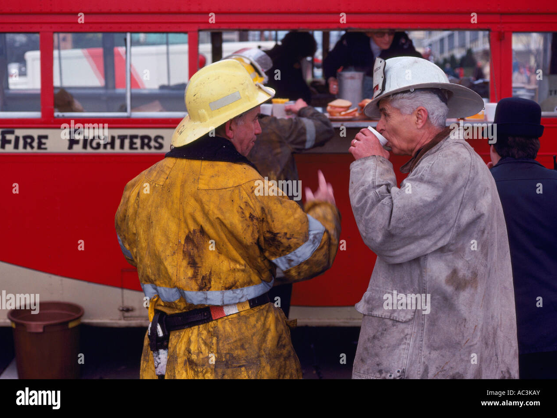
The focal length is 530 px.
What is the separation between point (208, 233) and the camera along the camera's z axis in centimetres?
197

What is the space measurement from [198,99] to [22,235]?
261cm

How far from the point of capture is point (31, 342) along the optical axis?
3.92 meters

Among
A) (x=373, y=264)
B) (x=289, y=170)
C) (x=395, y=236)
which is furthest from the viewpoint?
(x=373, y=264)

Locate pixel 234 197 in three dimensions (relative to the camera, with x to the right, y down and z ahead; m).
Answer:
(-0.16, -0.04, 1.95)

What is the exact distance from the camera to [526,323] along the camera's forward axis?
2.43m

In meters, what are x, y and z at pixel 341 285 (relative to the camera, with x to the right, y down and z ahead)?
(0.48, 0.59, 4.03)

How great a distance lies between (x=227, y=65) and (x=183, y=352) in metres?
1.16

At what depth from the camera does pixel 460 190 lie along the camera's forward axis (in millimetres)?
1789

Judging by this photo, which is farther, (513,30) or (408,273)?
(513,30)

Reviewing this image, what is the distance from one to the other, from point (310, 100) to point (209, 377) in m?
3.25

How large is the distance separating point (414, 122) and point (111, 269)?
9.38 ft

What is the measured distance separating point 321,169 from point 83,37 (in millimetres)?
2011

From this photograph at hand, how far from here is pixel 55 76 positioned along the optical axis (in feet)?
12.8

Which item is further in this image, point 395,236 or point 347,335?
point 347,335

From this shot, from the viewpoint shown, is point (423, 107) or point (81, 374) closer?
point (423, 107)

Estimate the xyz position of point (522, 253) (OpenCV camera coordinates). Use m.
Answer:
(1.12, 0.21, 2.42)

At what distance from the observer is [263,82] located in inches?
147

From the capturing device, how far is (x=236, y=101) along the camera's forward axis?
2.05m

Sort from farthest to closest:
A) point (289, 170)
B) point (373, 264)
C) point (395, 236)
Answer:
1. point (373, 264)
2. point (289, 170)
3. point (395, 236)

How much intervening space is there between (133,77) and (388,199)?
2.79m

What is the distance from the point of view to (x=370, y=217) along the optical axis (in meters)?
1.80

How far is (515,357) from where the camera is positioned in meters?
1.98
